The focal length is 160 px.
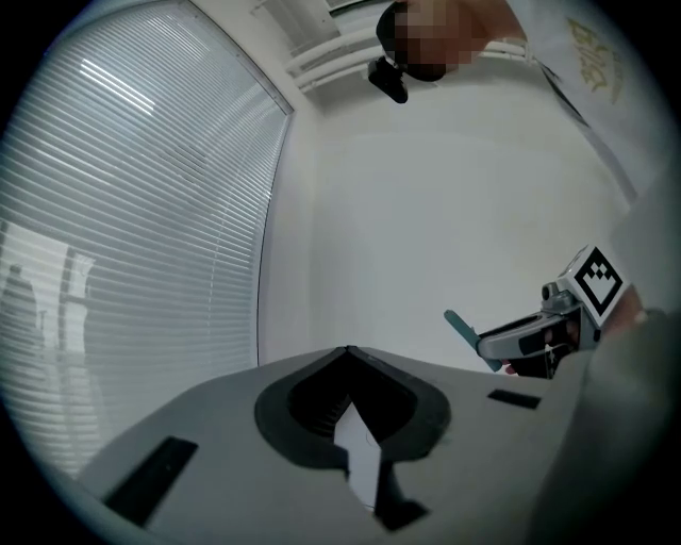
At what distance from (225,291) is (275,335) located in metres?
0.238

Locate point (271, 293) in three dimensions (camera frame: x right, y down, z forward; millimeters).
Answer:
(-256, 81, 562)

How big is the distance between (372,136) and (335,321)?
1099mm

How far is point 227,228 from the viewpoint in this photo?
445 millimetres

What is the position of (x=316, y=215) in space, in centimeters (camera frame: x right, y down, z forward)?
(-13.7, -31.0, 85.6)

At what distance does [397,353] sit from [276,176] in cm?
91.1

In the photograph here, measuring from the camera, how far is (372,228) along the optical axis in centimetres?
70.8

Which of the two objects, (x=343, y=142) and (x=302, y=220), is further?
(x=343, y=142)

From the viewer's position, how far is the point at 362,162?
0.810m

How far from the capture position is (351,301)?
2.232ft

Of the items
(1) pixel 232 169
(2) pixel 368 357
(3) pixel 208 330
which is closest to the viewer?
(2) pixel 368 357

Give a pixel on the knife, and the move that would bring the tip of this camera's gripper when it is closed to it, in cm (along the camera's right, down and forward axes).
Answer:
[463,327], offset (14.7, 1.8, 5.9)

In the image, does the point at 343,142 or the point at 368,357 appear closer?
the point at 368,357

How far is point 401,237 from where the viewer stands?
2.123 ft

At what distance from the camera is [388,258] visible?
0.653 meters

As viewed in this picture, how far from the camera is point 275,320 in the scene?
552 millimetres

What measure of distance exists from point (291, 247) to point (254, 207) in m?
0.226

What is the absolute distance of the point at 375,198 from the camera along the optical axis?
28.86 inches
